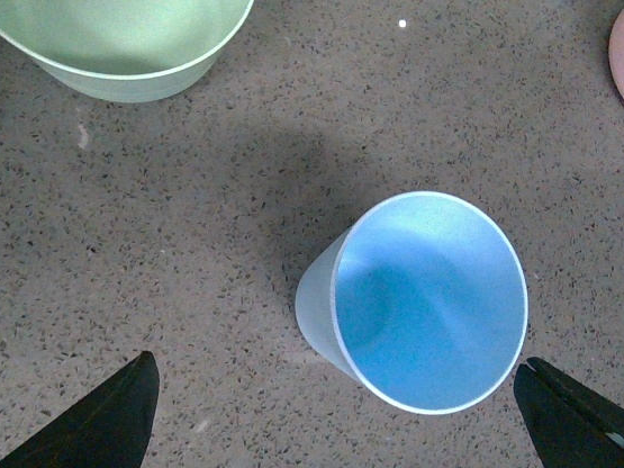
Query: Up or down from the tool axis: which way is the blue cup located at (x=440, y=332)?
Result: Down
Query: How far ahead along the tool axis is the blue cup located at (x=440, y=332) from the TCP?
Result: About 3.1in
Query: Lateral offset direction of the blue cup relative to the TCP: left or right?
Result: Right
